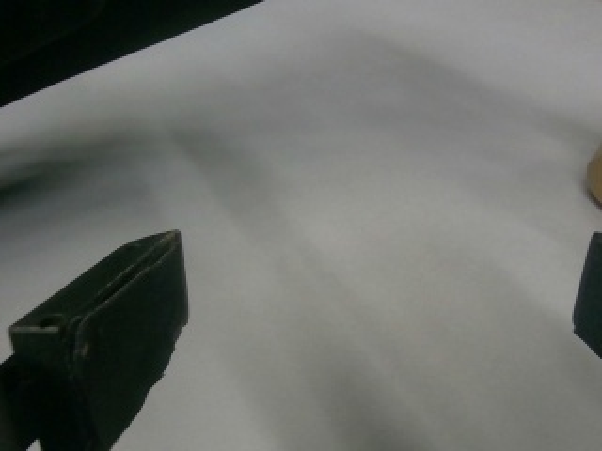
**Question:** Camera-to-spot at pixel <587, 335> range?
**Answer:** It's about 81 mm away.

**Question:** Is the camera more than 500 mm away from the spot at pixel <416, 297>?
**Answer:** No.

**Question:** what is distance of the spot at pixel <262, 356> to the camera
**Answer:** The depth is 184 mm.

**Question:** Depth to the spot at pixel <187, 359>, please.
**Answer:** 192 mm.

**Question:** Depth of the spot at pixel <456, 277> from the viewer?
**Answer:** Somewhere near 187 mm.

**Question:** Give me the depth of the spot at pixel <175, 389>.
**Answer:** Approximately 183 mm.

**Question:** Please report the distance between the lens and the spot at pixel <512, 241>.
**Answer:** Around 192 mm.

